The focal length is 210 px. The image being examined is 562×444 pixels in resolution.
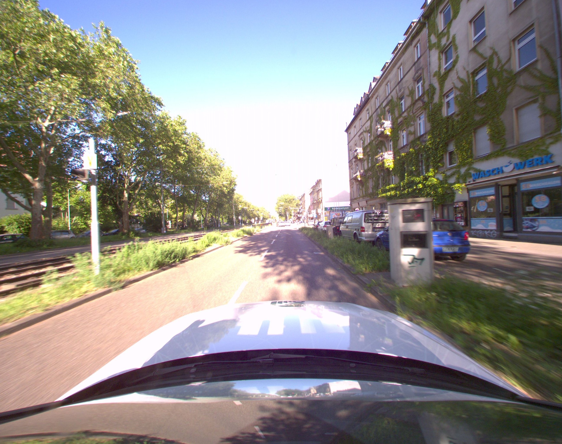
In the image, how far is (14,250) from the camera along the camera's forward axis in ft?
48.9

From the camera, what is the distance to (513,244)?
9980 millimetres

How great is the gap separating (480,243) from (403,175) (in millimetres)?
12391

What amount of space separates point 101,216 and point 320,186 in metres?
55.7

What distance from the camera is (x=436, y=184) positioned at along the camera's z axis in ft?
54.9

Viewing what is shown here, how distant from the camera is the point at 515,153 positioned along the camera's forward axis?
11.2m

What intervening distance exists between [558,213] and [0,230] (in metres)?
55.2

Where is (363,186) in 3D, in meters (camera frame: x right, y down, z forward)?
(12.15, -5.27, 32.55)

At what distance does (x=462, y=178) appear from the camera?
47.6 feet

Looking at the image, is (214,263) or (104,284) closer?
(104,284)

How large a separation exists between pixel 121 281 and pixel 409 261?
662 centimetres

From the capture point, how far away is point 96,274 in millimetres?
4844

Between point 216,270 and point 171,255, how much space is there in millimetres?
1909

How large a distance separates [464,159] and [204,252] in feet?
57.4

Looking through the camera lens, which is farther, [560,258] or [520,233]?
[520,233]

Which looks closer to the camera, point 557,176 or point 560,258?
point 560,258

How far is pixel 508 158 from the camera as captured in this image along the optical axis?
1150 cm

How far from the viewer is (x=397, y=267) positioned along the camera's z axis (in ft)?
14.2

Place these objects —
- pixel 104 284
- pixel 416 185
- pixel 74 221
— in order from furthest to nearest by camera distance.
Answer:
pixel 74 221 > pixel 416 185 > pixel 104 284

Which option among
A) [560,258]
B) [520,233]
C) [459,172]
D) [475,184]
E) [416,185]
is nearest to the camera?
[560,258]

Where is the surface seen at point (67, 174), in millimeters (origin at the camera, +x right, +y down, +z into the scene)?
(-28709, -6000, 27808)

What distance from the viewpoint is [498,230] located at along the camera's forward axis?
1219 cm

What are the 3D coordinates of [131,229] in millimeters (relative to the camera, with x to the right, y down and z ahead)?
(-20148, 1114, 27555)
